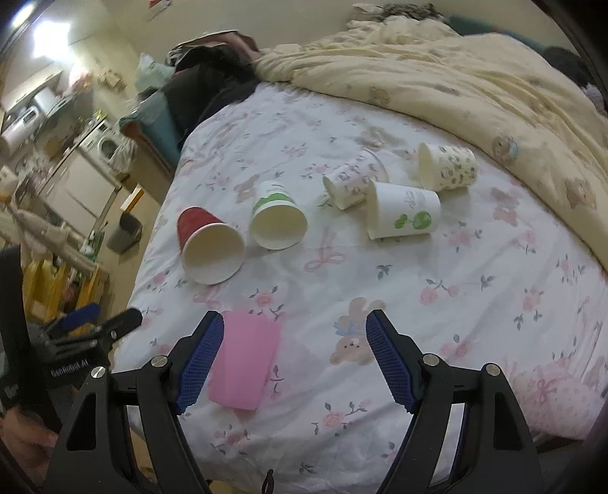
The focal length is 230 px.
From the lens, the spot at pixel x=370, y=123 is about 40.1 cm away.
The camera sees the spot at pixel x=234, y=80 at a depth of 87.1 cm.
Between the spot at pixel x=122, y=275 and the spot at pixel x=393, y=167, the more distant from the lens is the spot at pixel x=122, y=275.
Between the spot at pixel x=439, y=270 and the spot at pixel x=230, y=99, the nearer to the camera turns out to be the spot at pixel x=439, y=270.
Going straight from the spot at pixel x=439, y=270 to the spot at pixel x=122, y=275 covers 161.2 cm.
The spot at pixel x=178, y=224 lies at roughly 33.5 cm from the camera.
